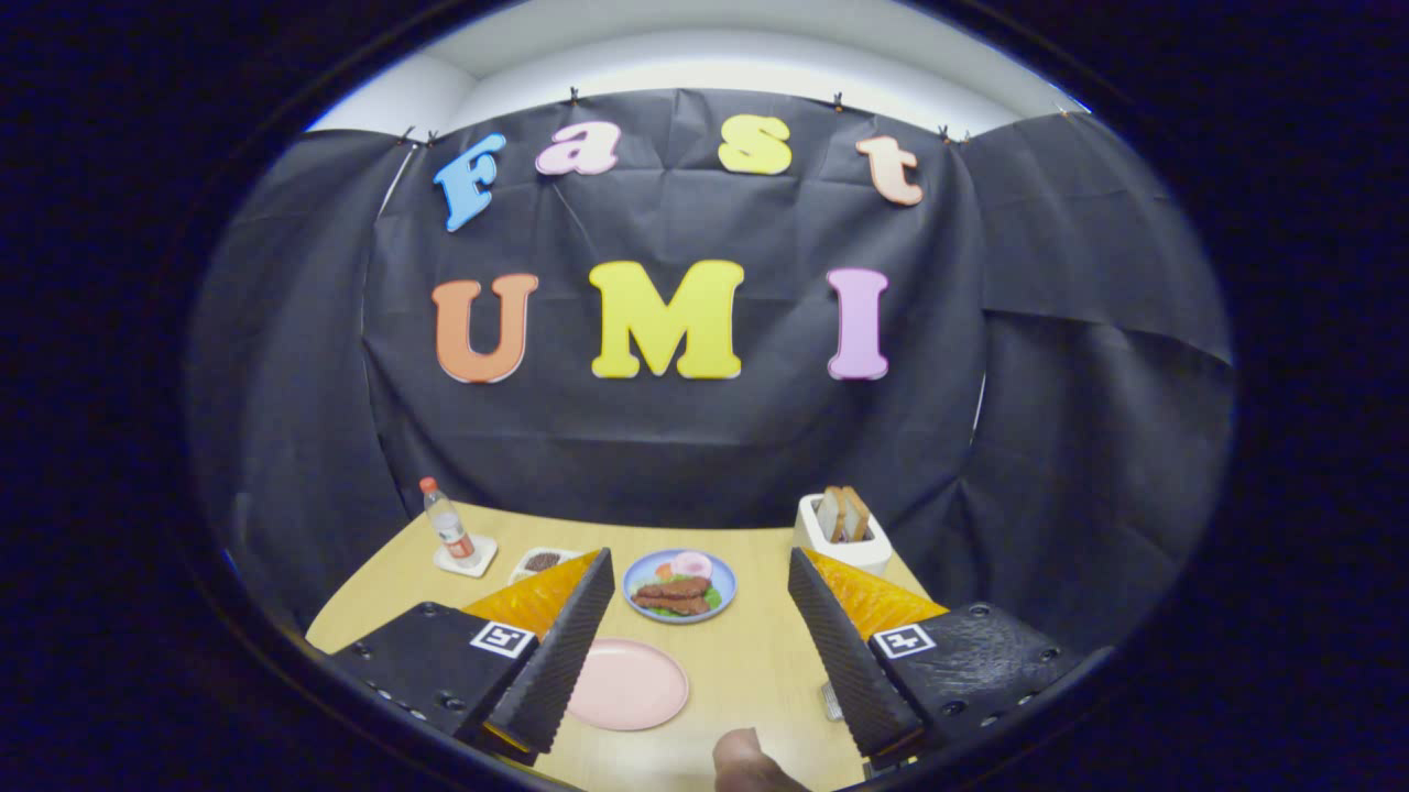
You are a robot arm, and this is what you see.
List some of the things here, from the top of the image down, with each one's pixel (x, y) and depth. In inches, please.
1. yellow letter M: [699, 311], 31.2 in
2. orange letter U: [456, 355], 29.1 in
3. purple letter I: [858, 355], 32.8 in
4. bread slice: [830, 510], 22.2 in
5. clear bottle: [440, 512], 18.4 in
6. bread slice: [855, 515], 21.1 in
7. white coaster: [485, 548], 22.6 in
8. blue plate: [642, 571], 23.4 in
9. grilled meat: [696, 586], 21.0 in

